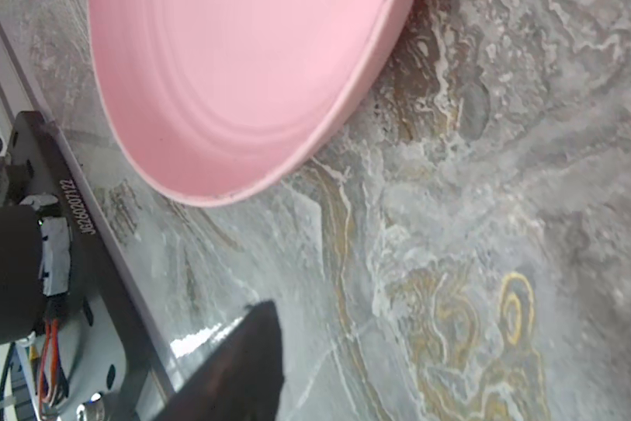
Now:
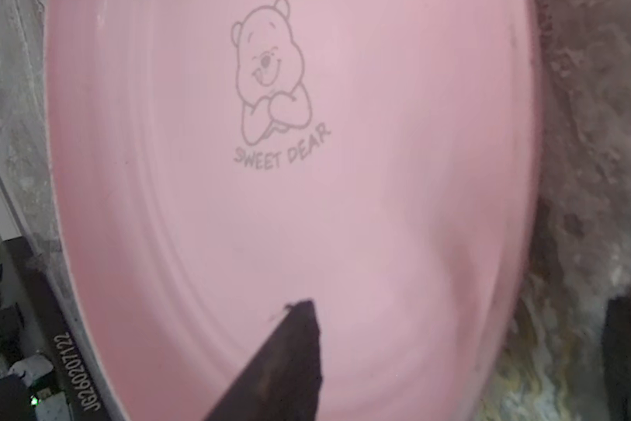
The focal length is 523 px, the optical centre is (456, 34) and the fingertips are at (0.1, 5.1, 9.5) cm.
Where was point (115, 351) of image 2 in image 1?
[130, 135]
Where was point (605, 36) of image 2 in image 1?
out of view
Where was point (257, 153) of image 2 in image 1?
out of view
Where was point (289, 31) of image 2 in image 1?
out of view
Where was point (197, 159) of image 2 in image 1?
out of view
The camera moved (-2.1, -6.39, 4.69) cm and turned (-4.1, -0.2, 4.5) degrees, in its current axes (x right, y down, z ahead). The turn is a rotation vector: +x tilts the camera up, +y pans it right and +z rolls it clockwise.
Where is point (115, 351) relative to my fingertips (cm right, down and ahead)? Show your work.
Same point in image 1: (130, 135)
Lens distortion: small
Corrected for the turn = (130, 135) rotated by (4.1, 0.2, -4.5) degrees = (144, 121)
Disparity in y = 121 − 351 = -230 px
Pixels from centre = 121 − 34 = 87 px
Depth = (focal length × move down − pixels from centre × move ahead) / disparity = (523 × (-6.39) − 87 × 4.69) / (-230) = (-3341.97 − 408.03) / (-230) = -3750 / (-230) = 16.3 cm
Right of the camera ≈ -10.7 cm
Down from the camera ≈ 9.3 cm
Offset = (right, down, depth) − fingertips = (-10.7, 9.3, 16.3) − (0.1, 5.1, 9.5) = (-10.8, 4.2, 6.8) cm
Between the fingers? no
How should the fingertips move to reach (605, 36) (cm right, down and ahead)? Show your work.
Same point in image 1: out of view, so can't triangulate
Depth ≈ 10.0 cm
Right of the camera = (x − centre x) × depth / focal length = (605 − 456) × 10.0 / 523 = 2.8 cm
Down from the camera = (y − centre y) × depth / focal length = (36 − 34) × 10.0 / 523 = 0.0 cm
Offset = (right, down, depth) − fingertips = (2.8, 0.0, 10.0) − (0.1, 5.1, 9.5) = (2.7, -5.1, 0.5) cm
Between the fingers? no
